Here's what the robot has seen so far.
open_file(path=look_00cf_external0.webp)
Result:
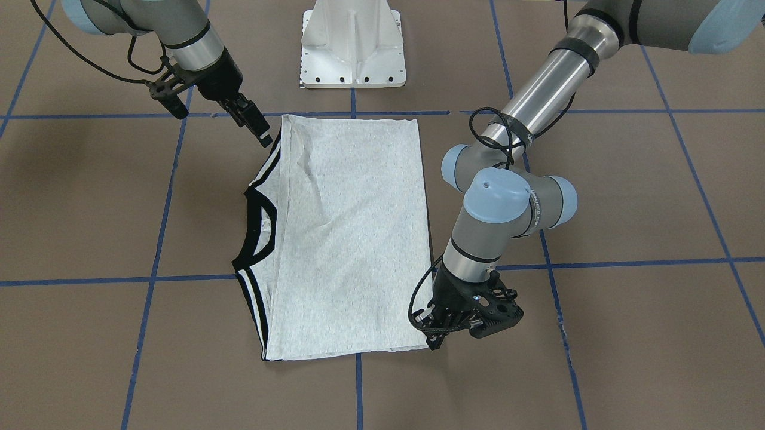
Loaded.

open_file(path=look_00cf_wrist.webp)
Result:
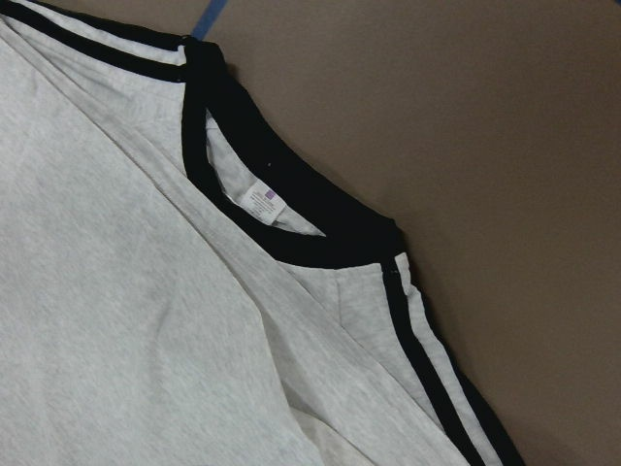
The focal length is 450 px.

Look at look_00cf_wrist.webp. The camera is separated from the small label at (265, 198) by twenty-nine centimetres.
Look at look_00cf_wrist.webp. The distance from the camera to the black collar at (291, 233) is twenty-nine centimetres.
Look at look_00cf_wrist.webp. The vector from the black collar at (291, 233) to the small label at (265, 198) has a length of three centimetres.
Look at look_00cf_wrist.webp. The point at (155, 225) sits thirty-two centimetres from the camera.
